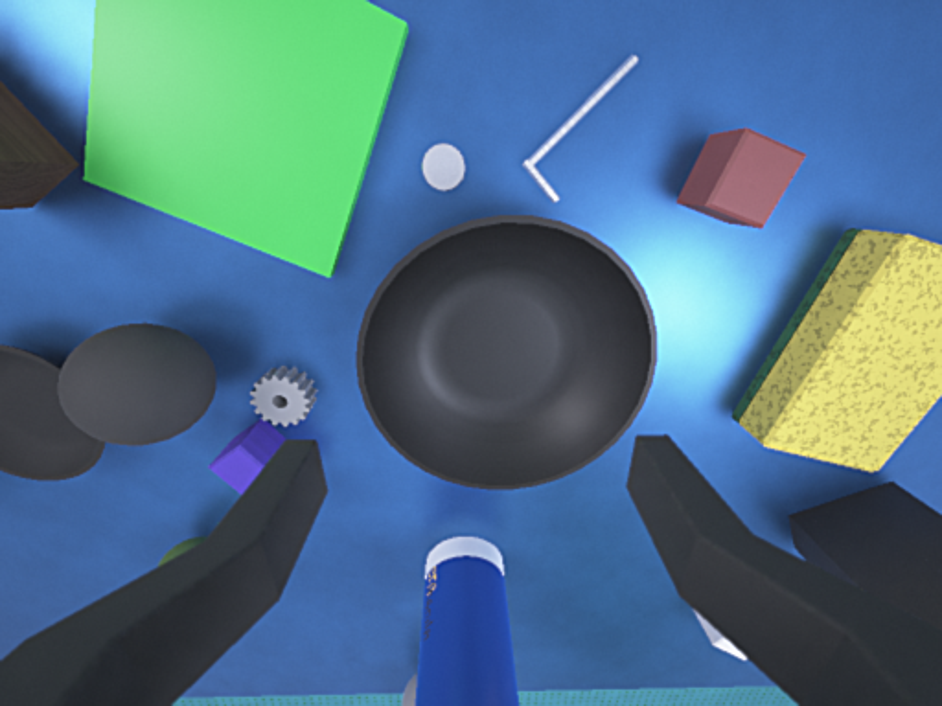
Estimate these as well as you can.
How far forward of the tool tip is the ball seen at (137, 385), along the tool axis?
=> 2.6 inches
In end-effector terms, how much left/right and up/down until the tool tip points at the coin seen at (444, 166)?
=> left 0.5 inches; up 2.7 inches
Fingertips to the gear seen at (287, 387): how far?
=> 5.8 inches
How far ahead of the fingertips, along the gripper's axis, is the block seen at (740, 177)?
=> 3.9 inches
Estimate depth: the coin seen at (444, 166).
=> 7.0 inches
So if I just push forward from here, do I pass within 2 inches of the tile seen at (241, 114)? (Y/N)
=> N
what sideways move puts the gripper in line with the hex key seen at (569, 125)?
=> right 1.6 inches
How far away from the viewer does the bowl seen at (506, 352) sit?
=> 8.4 inches
